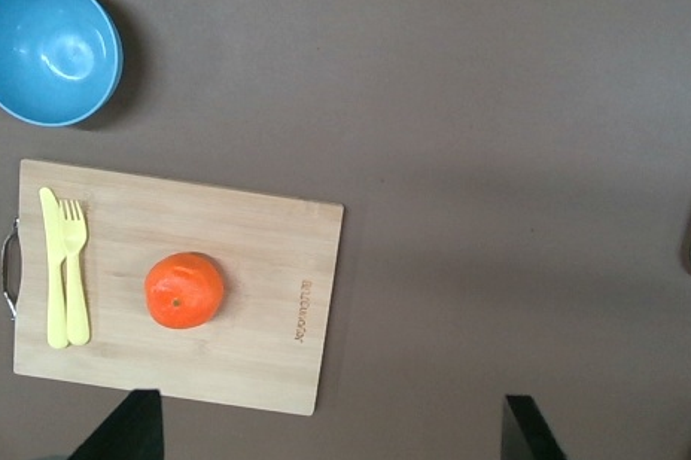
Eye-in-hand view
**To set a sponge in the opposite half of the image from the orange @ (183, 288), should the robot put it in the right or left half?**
Right.

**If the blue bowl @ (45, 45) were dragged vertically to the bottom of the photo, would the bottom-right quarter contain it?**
No.

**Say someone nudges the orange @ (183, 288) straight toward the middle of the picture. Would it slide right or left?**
Right.

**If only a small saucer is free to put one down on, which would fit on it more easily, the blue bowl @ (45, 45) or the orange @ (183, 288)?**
The orange.

